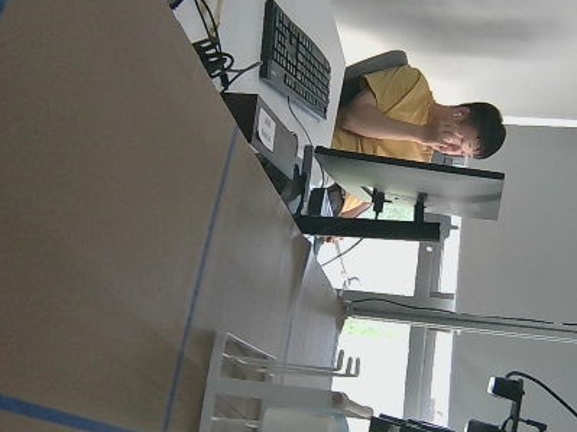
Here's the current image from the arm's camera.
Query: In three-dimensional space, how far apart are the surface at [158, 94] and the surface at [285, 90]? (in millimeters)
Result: Close to 682 millimeters.
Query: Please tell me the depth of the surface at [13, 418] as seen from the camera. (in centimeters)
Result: Looks like 51 centimeters.
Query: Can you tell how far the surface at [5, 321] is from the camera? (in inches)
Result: About 20 inches from the camera.
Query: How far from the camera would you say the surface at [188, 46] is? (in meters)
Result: Roughly 0.74 meters from the viewpoint.
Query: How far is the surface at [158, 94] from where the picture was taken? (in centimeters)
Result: Around 69 centimeters.
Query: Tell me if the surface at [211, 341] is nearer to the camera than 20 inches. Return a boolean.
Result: false
